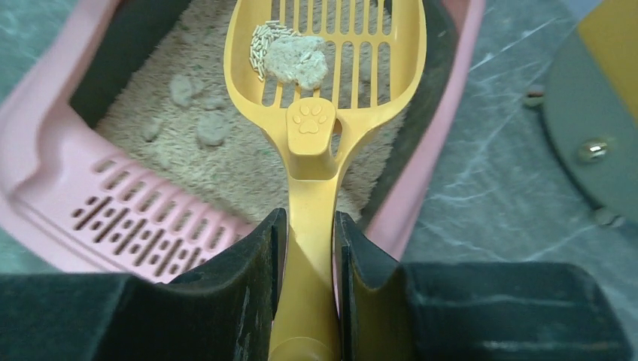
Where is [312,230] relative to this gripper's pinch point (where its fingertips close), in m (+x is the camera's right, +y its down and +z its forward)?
(0.001, 0.002, -0.020)

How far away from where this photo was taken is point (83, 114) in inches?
9.16

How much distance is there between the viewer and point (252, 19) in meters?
0.188

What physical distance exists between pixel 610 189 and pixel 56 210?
0.455m

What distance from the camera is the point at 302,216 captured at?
0.132 metres

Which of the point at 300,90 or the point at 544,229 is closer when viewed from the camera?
the point at 300,90

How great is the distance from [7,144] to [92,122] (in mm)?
76

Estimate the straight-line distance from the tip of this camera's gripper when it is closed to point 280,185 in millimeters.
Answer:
139

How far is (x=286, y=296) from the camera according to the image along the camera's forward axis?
11.9cm

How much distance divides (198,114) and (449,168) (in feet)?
0.815

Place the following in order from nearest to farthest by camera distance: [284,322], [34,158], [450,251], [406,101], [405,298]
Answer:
[405,298], [284,322], [406,101], [34,158], [450,251]

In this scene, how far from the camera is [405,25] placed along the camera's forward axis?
185 millimetres

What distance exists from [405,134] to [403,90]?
0.147 meters

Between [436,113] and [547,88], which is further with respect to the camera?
[547,88]

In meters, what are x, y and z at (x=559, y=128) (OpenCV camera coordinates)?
(0.244, -0.053, 0.336)

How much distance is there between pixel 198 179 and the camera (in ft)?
0.887

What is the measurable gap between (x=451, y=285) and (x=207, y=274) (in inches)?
2.43

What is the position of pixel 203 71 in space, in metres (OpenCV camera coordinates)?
(-0.106, -0.093, 0.283)

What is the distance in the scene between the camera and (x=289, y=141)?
0.409 feet

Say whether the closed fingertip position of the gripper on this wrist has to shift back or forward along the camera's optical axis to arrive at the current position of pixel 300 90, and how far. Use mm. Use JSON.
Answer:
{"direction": "forward", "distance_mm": 37}

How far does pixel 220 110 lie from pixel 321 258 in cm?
20.4

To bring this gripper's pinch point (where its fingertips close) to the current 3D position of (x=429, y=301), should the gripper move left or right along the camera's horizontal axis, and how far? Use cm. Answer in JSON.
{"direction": "right", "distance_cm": 1.6}

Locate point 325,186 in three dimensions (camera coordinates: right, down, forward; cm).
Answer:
(0.0, 0.3, 13.5)

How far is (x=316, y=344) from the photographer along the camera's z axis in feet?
0.360

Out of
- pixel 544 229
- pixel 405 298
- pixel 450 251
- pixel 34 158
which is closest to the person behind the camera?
pixel 405 298

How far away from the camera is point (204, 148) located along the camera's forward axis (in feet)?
0.906
